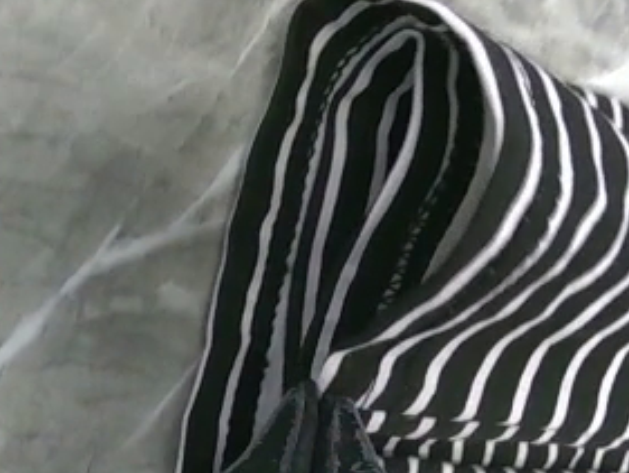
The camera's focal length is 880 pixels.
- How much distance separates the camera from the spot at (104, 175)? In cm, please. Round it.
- ~15 cm
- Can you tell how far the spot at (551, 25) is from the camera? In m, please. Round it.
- ~0.19 m
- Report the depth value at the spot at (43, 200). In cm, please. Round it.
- ~15 cm
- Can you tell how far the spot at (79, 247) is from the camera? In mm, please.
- ~155 mm
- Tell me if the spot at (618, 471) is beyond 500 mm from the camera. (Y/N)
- N
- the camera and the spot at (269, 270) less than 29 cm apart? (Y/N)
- Y
